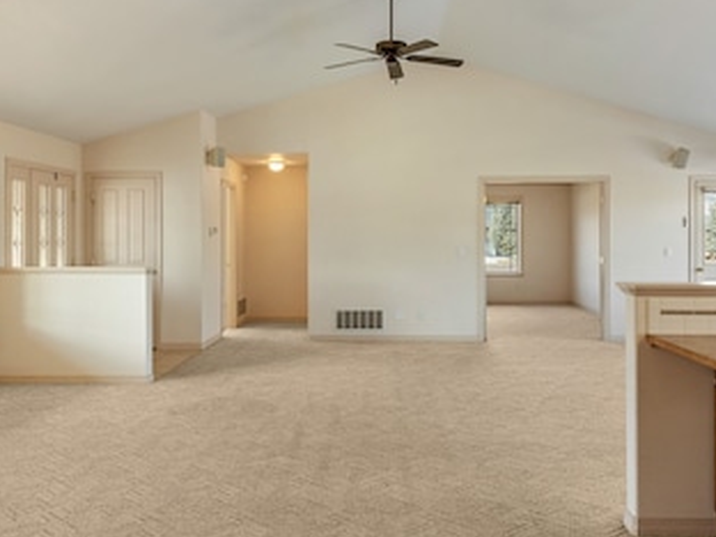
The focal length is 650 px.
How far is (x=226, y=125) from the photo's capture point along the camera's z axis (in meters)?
8.09

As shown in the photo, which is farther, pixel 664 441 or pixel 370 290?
pixel 370 290

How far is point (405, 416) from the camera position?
4853mm

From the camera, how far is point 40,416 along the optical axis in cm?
492

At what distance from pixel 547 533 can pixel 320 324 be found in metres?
5.32

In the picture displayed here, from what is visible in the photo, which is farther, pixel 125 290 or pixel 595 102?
pixel 595 102

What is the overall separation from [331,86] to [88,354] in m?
4.17

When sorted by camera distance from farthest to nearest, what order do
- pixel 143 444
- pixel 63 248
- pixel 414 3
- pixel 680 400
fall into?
pixel 63 248
pixel 414 3
pixel 143 444
pixel 680 400

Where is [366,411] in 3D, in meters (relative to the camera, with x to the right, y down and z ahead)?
(0.06, 1.06, 4.98)

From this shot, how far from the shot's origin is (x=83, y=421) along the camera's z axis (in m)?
4.79

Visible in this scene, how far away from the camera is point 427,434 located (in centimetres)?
442

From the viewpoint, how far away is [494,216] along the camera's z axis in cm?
1185

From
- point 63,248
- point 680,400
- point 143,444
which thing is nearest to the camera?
point 680,400

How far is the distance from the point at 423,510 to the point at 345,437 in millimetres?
1208

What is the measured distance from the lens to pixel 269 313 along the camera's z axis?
1006 centimetres

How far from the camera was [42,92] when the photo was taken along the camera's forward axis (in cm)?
549

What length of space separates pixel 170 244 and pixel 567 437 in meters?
4.96

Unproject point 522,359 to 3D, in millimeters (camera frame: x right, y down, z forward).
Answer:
(1744, 937, 6935)

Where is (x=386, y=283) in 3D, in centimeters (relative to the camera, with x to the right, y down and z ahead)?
(36, 16, 802)

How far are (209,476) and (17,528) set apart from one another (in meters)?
0.97

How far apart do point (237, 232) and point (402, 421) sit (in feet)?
17.9

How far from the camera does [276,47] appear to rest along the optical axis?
19.7 feet

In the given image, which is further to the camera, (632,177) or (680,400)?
(632,177)
